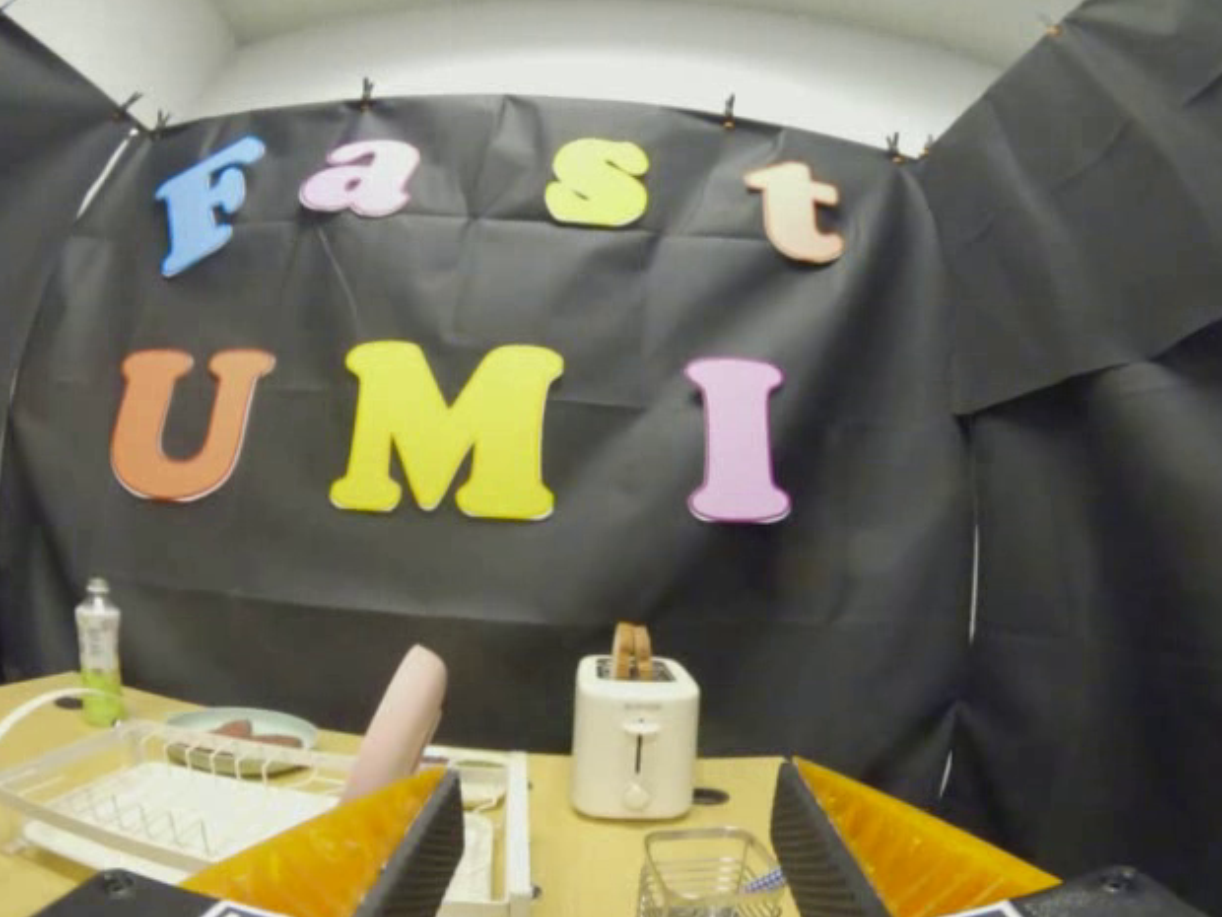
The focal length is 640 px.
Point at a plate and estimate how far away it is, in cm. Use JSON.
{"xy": [241, 728], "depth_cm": 65.2}
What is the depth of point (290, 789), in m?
0.49
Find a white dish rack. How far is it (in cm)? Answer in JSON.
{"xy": [136, 797], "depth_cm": 38.4}
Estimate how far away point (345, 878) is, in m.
0.09
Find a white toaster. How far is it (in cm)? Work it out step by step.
Pixel: (635, 736)
Endpoints: (574, 735), (694, 739)
Apparent span = √((694 − 574)² + (739 − 735)²) = 120 px
Physical span ≈ 11.3 cm
Distance = focal length × physical span ÷ apparent span = 640 × 11.3 ÷ 120 = 60.3 cm
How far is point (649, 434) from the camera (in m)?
0.97
